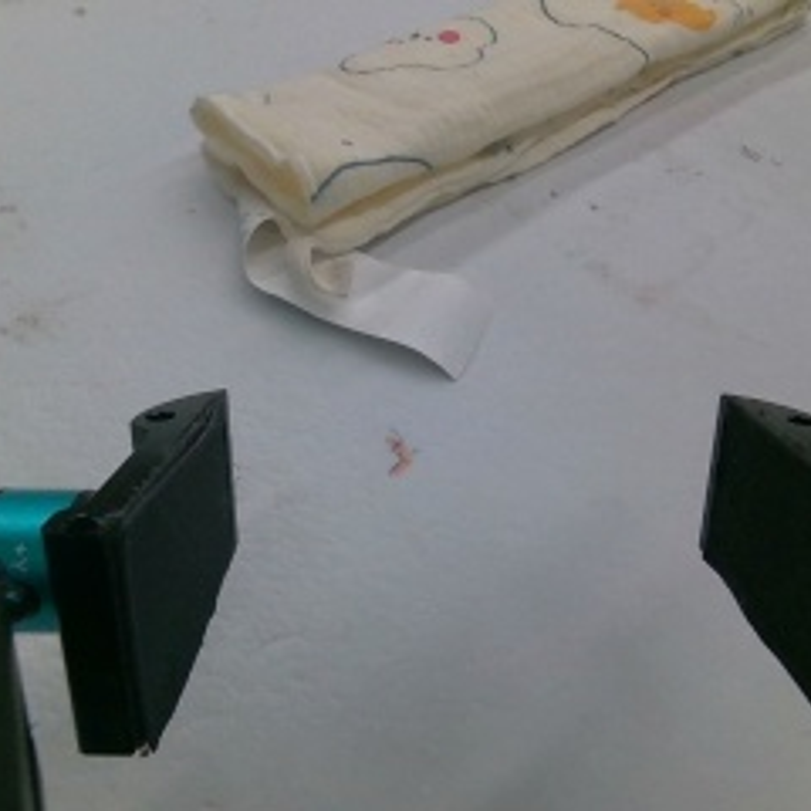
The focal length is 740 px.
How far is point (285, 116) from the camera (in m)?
0.22
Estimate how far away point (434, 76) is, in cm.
23.8
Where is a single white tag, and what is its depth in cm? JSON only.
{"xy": [393, 302], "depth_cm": 20.2}
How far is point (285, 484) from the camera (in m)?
0.17
